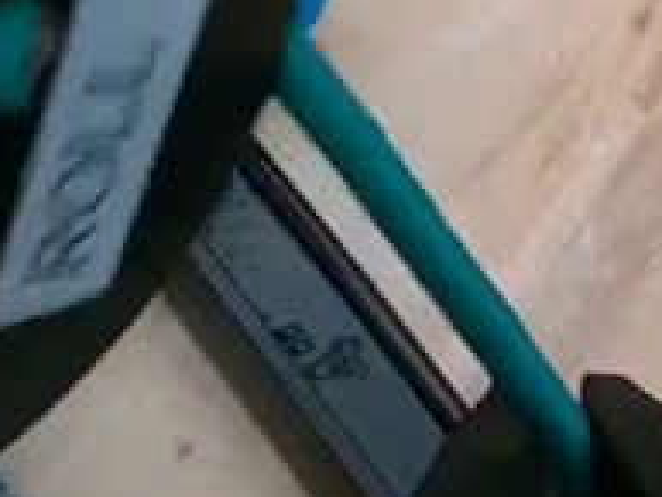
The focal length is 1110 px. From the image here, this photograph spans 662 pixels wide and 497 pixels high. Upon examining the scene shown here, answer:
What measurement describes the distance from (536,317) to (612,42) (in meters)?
0.07

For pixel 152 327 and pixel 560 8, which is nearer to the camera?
pixel 152 327

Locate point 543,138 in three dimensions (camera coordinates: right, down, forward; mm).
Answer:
(44, -22, 224)

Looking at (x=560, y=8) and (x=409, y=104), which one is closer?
(x=409, y=104)

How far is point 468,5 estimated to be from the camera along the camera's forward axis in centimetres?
23.4

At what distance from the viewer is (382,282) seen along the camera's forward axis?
0.20 meters

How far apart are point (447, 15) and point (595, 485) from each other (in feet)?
0.53

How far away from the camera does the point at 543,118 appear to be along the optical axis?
226 mm

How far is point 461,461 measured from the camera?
82 millimetres

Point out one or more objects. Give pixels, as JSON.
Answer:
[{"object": "teal cord", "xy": [499, 337]}]

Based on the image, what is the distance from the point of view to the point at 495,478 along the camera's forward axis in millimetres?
79

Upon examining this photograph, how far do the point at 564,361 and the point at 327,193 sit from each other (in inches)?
2.12

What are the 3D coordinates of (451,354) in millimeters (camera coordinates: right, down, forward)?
(22, 19, 199)

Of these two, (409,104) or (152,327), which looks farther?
(409,104)

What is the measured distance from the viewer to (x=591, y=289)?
0.21 metres

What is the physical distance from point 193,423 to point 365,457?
28mm

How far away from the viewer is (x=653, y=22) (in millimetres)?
247

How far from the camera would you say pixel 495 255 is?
20.9 cm
